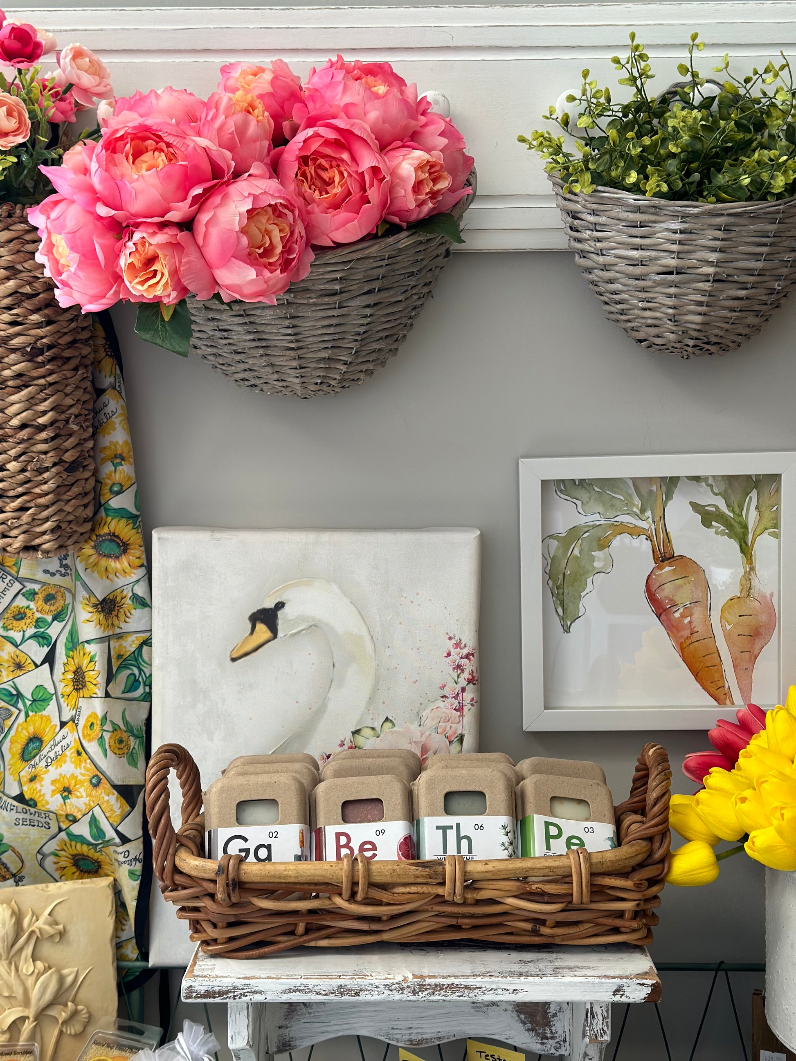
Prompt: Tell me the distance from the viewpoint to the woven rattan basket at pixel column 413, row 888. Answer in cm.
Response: 90.1

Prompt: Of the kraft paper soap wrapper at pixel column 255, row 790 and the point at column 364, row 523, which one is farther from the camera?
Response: point at column 364, row 523

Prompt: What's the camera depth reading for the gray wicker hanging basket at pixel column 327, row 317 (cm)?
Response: 103.0

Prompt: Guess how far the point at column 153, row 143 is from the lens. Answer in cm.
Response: 92.2

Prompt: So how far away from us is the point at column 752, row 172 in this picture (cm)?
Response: 98.4

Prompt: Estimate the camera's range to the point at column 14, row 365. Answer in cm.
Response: 101.5

